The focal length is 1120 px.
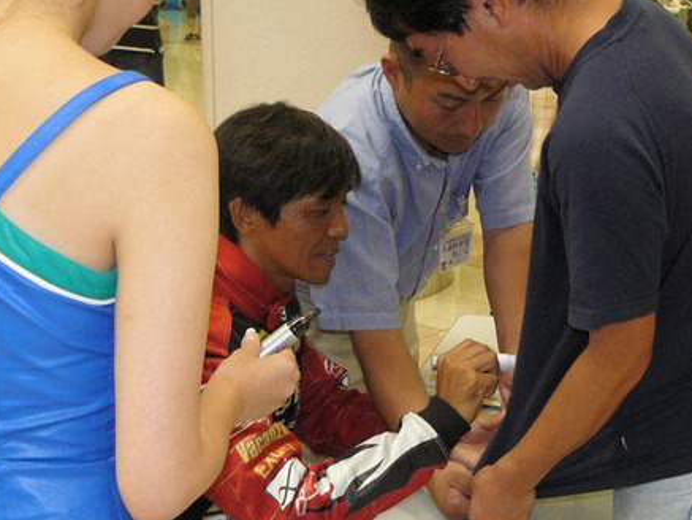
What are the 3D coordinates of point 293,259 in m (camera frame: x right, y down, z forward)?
(-0.08, 0.00, 1.70)

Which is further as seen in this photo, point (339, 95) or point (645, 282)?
point (339, 95)

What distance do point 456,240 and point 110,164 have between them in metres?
1.37

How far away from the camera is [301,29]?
12.4 ft

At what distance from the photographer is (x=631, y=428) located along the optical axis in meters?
1.35

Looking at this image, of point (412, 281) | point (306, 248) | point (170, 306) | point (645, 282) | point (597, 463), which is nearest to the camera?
point (170, 306)

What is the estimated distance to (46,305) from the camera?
851 millimetres

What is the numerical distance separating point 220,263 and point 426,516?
470 millimetres

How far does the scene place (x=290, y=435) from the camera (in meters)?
1.55

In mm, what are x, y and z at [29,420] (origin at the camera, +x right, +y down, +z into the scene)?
(-250, 127, 884)

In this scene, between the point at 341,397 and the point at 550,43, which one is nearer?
the point at 550,43

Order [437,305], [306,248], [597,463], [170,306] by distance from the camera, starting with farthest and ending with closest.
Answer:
[437,305] → [306,248] → [597,463] → [170,306]

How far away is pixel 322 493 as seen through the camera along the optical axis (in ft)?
4.72

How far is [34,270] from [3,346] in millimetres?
69

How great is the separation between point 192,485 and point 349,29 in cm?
309

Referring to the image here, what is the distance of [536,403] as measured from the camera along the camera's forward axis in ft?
4.56

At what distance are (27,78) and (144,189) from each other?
0.42ft

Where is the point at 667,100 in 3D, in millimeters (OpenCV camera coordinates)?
(323, -160, 1139)

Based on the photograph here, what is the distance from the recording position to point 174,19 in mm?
17527

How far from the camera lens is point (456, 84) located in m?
1.71

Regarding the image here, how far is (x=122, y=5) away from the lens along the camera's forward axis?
951 millimetres

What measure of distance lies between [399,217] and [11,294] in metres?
1.11
